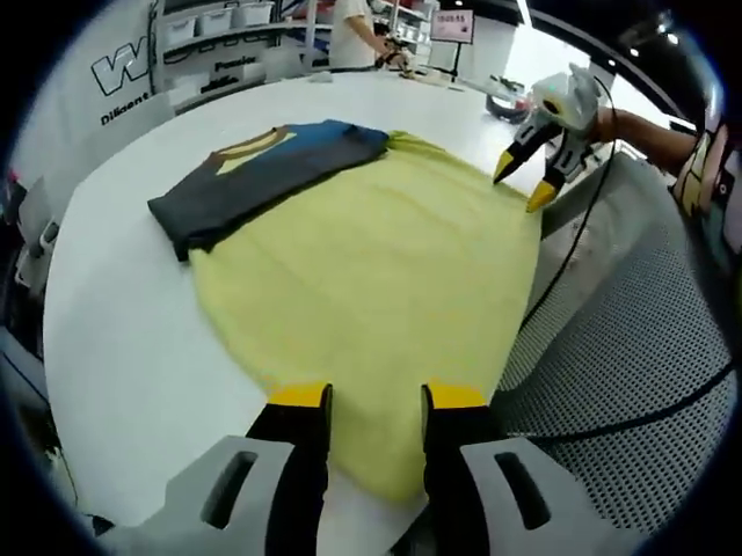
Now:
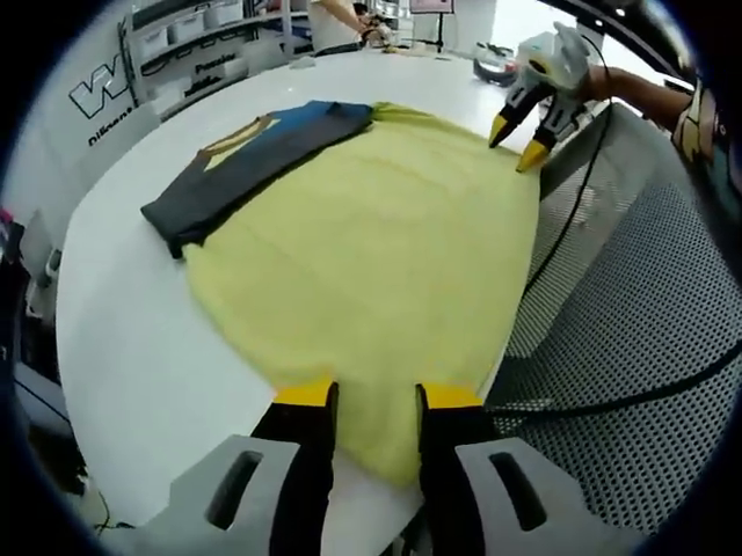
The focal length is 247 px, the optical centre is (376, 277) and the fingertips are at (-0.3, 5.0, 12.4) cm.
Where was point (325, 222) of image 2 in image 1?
[336, 248]
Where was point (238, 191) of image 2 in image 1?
[251, 202]
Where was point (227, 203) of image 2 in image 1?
[239, 213]
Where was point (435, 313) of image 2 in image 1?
[435, 343]
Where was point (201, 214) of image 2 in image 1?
[210, 221]
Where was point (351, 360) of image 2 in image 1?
[351, 380]
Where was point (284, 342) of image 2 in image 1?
[288, 359]
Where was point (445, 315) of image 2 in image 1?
[445, 346]
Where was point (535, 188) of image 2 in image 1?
[537, 229]
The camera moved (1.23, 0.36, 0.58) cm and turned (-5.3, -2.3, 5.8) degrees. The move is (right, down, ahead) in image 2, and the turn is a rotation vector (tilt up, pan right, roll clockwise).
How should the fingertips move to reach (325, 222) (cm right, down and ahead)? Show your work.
Match in image 1: (336, 248)
Lens distortion: small
Without the rotation = (336, 248) rotated by (5.3, 2.3, -5.8) degrees = (342, 229)
Disparity in x = 342 - 325 = 17 px
Pixels from centre = 342 - 376 = -34 px
Depth = (focal length × move right - pixels from centre × move ahead) / disparity = (247 × 1.23 - (-34) × 0.58) / 17 = (303.81 - (-19.72)) / 17 = 323.53 / 17 = 19.0 cm
Right of the camera ≈ -4.1 cm
Down from the camera ≈ -4.4 cm
From the fingertips = (right, down, depth) - fingertips = (-4.1, -4.4, 19.0) - (-0.3, 5.0, 12.4) = (-3.8, -9.4, 6.6) cm
Between the fingers? no
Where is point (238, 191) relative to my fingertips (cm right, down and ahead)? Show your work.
Match in image 1: (251, 202)
Lens distortion: too large to triangulate
Depth by eye ≈ 19.7 cm
Right of the camera ≈ -13.1 cm
Down from the camera ≈ -8.2 cm
From the fingertips = (right, down, depth) - fingertips = (-13.1, -8.2, 19.7) - (-0.3, 5.0, 12.4) = (-12.8, -13.2, 7.3) cm
Between the fingers? no
